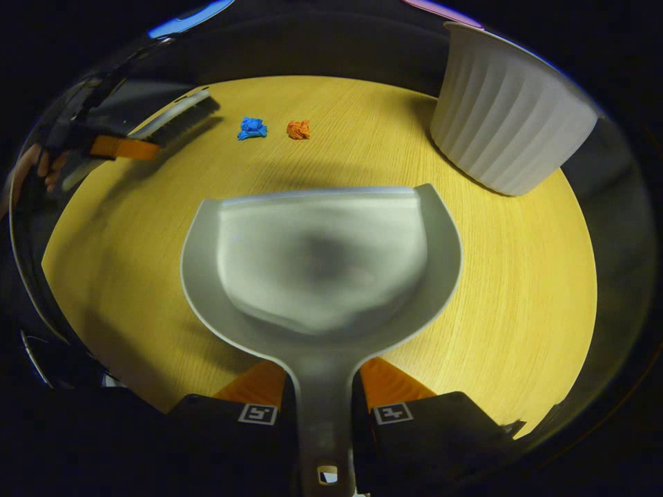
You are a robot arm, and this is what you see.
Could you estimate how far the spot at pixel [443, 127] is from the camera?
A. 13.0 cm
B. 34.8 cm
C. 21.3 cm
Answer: C
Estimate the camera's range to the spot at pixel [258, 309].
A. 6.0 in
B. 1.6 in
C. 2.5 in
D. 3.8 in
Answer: A
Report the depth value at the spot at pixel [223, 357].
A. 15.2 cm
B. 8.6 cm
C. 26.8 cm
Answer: A
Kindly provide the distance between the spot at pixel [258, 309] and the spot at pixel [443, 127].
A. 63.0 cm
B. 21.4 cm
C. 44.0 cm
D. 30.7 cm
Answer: D
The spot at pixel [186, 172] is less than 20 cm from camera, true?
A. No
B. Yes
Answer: A
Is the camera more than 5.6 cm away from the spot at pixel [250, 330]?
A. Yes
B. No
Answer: A
